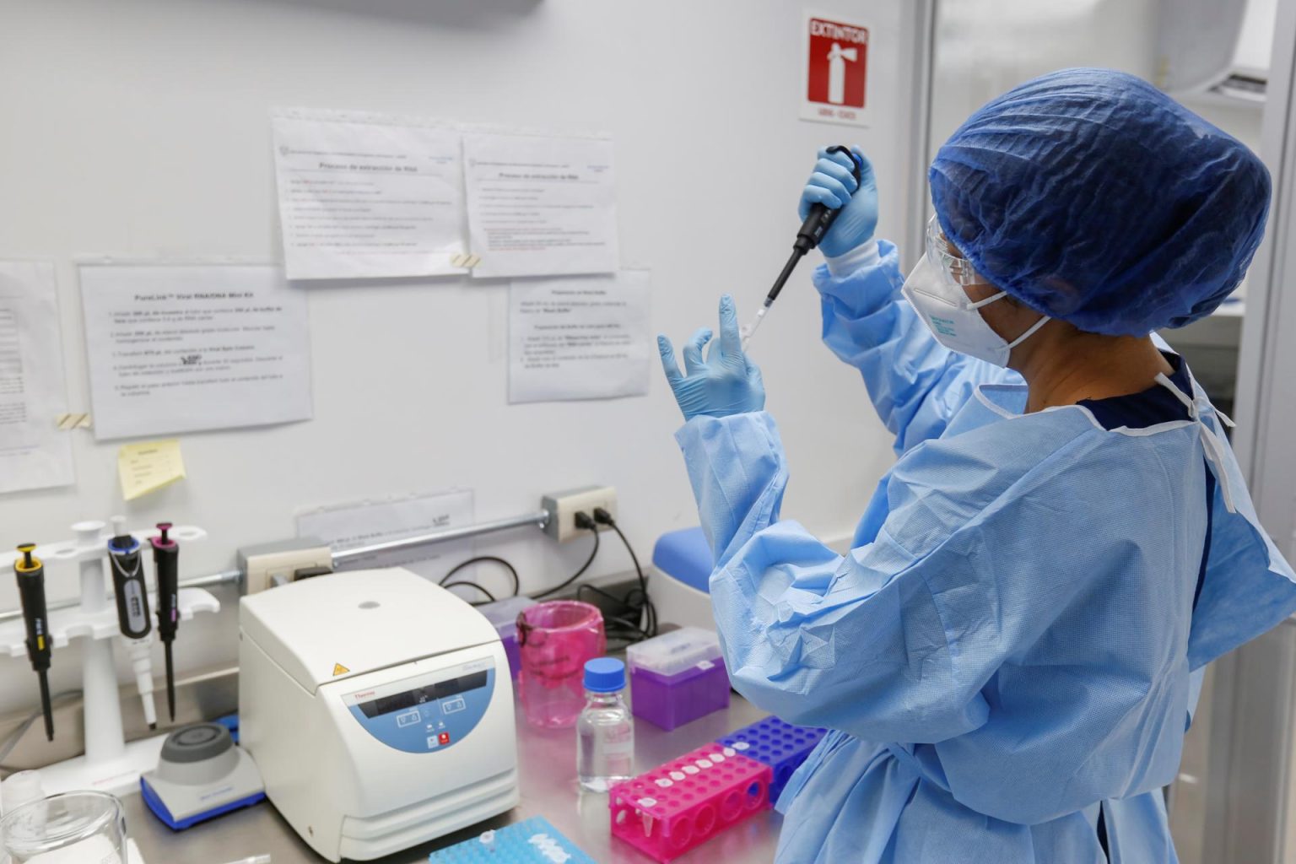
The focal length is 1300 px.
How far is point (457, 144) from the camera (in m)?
1.59
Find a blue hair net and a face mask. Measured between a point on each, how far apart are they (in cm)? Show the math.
Blue hair net: at (1100, 201), depth: about 97.7 cm
Face mask: at (958, 315), depth: about 109.3 cm
Offset across the image: about 11.0 cm
Depth offset = 109.3 - 97.7 = 11.6 cm
Distance = sqrt(offset across the image^2 + depth offset^2) = sqrt(11.0^2 + 11.6^2) = 16.0 cm
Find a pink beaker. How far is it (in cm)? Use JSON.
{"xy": [558, 658], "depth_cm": 154.7}
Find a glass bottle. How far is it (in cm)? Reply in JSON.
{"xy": [604, 727], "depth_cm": 138.4}
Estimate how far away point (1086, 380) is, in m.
1.05
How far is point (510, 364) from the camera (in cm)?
168.4
